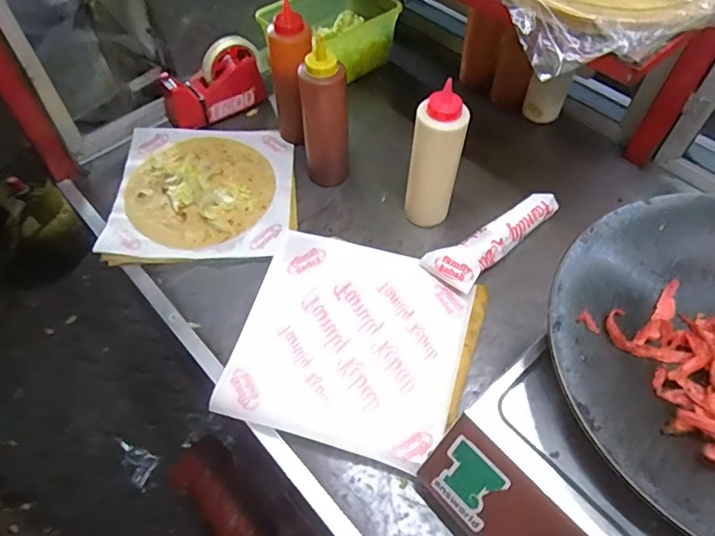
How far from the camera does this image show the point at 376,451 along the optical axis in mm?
525

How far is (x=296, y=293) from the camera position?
64.1 centimetres

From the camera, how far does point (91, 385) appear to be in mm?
1801

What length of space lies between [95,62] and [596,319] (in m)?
2.20

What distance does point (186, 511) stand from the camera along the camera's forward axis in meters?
1.47

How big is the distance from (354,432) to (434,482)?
0.10 meters

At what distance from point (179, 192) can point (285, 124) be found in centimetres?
19.4

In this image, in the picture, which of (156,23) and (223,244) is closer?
(223,244)

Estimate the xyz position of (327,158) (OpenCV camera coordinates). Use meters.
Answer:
(-0.043, -0.157, 0.722)

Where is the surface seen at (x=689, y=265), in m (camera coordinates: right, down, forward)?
(0.318, -0.002, 0.484)

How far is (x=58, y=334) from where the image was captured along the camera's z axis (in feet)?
6.16

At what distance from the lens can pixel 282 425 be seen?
53.4cm

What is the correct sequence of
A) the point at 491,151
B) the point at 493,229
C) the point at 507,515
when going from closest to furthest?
the point at 507,515 → the point at 493,229 → the point at 491,151

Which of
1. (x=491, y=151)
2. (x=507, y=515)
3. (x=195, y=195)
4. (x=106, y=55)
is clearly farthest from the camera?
(x=106, y=55)

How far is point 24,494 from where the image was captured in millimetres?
1519

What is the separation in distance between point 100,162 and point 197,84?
198 mm

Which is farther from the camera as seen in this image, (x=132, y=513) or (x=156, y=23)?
(x=156, y=23)

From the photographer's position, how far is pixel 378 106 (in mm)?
847

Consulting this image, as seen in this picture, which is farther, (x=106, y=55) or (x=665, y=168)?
(x=106, y=55)

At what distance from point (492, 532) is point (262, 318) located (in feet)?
1.11

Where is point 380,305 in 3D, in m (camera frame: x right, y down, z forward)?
(0.029, 0.047, 0.631)

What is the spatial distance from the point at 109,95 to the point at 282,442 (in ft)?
7.11

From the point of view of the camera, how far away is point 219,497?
0.97 metres
